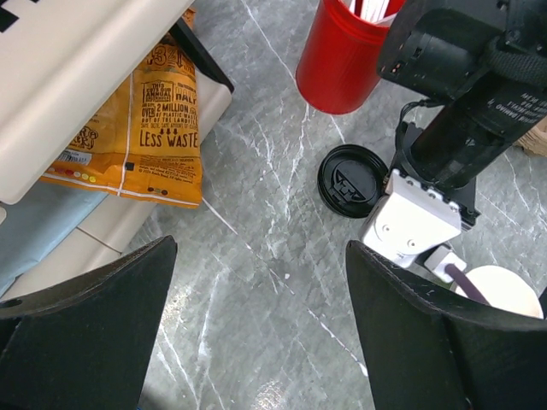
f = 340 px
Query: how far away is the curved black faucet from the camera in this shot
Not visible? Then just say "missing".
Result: missing
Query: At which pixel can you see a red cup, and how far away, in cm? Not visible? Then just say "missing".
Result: <342, 60>, 36.1 cm
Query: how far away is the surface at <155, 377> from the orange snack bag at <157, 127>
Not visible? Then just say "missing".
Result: 26.0 cm.
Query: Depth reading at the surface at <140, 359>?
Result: 11.3 cm.
